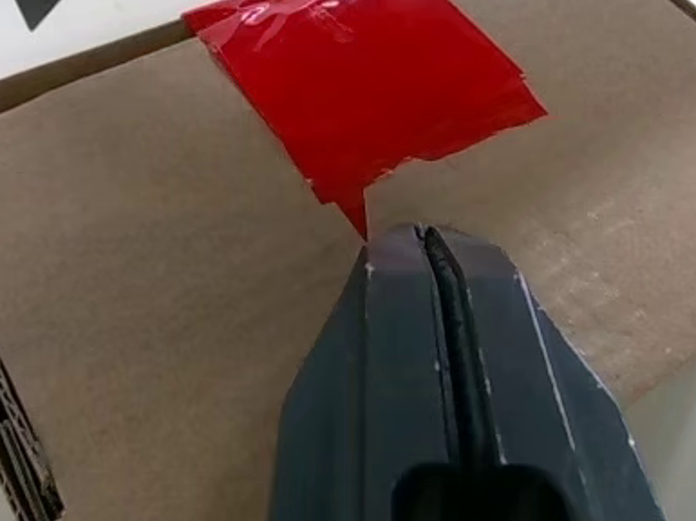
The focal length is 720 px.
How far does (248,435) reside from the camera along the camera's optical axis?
0.09m

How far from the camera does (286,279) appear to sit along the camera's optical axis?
0.11m

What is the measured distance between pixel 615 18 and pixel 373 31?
5.2cm

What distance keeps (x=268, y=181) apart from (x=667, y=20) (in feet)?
0.31

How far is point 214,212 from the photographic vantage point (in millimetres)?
112

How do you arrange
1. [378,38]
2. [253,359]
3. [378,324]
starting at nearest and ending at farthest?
[378,324] → [253,359] → [378,38]

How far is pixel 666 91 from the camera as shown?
0.442 ft

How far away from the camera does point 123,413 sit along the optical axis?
0.09 m

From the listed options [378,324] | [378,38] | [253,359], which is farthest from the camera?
[378,38]

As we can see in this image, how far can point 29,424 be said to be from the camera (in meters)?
0.09

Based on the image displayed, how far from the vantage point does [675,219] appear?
117 millimetres

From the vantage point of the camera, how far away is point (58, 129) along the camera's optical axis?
0.391ft

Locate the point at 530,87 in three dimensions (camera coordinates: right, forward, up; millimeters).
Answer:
(35, 133, 33)

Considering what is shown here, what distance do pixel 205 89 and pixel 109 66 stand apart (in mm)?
20

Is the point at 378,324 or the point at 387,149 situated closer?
the point at 378,324

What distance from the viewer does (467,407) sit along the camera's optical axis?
0.06 metres

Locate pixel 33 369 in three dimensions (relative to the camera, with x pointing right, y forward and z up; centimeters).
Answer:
(-4.1, 9.7, -1.4)

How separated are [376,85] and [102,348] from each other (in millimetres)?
67

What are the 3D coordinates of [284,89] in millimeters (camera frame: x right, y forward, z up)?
(-12, 129, 31)

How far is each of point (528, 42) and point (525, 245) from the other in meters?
0.05

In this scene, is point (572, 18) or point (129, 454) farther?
point (572, 18)
